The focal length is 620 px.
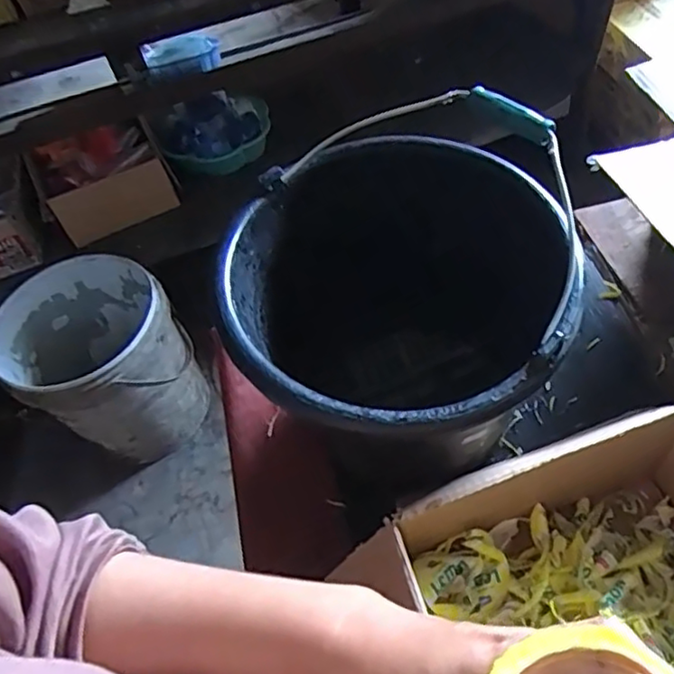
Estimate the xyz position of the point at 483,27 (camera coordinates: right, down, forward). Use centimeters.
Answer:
(33.8, -71.3, 134.1)

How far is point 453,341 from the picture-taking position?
779 mm

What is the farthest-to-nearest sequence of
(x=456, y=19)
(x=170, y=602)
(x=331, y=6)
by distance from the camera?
(x=331, y=6)
(x=456, y=19)
(x=170, y=602)

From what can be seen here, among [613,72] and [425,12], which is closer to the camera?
[425,12]

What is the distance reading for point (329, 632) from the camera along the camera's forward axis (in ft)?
0.89

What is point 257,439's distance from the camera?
0.65 m

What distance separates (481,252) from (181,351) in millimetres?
796

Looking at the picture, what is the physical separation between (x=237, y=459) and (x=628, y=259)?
1.608 feet

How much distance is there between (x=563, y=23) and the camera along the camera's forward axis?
135.5cm

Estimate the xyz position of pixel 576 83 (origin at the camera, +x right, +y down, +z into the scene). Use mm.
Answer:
(616, -651, 1483)

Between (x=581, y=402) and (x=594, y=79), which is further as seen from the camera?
(x=594, y=79)

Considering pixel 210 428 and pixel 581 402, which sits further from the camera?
pixel 210 428

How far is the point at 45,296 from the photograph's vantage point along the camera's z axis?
4.312 feet

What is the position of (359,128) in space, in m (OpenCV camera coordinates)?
(0.020, -0.182, 0.528)

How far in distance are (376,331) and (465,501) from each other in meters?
0.34

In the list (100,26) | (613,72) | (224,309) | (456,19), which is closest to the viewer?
(224,309)

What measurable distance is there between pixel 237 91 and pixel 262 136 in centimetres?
13.0

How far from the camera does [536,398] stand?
24.39 inches

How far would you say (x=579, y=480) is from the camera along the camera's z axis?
503 millimetres

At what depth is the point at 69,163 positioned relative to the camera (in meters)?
1.39

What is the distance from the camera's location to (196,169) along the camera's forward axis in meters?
1.42

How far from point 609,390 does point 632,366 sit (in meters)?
0.04

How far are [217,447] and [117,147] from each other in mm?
690
